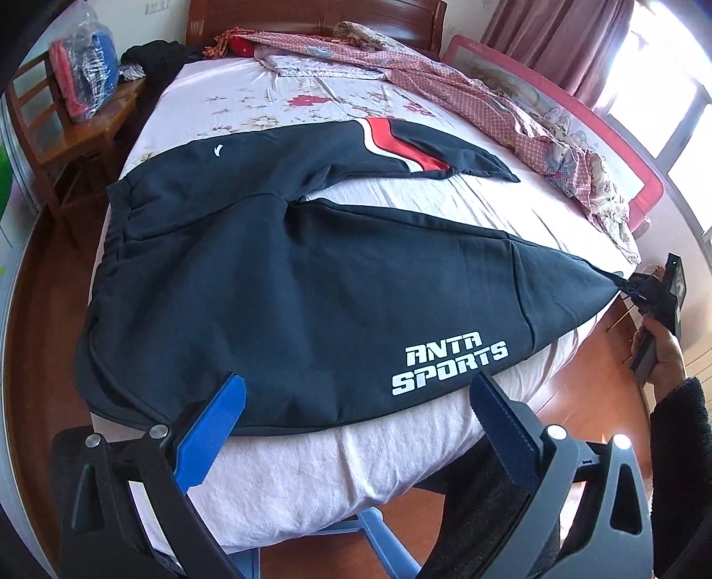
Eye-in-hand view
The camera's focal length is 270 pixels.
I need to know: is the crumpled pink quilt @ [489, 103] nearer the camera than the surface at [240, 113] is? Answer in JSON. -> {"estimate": false}
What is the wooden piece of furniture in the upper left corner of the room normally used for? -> Sitting on
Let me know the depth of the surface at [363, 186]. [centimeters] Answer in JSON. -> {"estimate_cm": 38.0}
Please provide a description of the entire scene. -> A bedroom is shown with a dark garment laid across a bed covered by a pale sheet with a floral print, and rumpled checked bedding lies along the far side. A wooden chair holding a plastic-wrapped bundle stands at the left, while a bright window with a curtain is at the right. Gripper jaws with blue pads appear in the foreground, and a person's hand holds a second black device at the right edge.
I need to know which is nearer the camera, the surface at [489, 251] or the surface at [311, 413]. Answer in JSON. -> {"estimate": "surface at [311, 413]"}
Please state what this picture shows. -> A dark Anta Sports garment is spread out on a bed while a hand at the right holds a black gripping device that pulls at one end of it.
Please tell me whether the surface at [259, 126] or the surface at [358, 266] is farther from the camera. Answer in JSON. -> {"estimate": "surface at [259, 126]"}
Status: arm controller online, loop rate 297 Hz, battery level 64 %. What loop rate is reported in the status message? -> 297 Hz
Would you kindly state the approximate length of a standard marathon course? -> A standard marathon course is approximately 42.2 kilometres long.
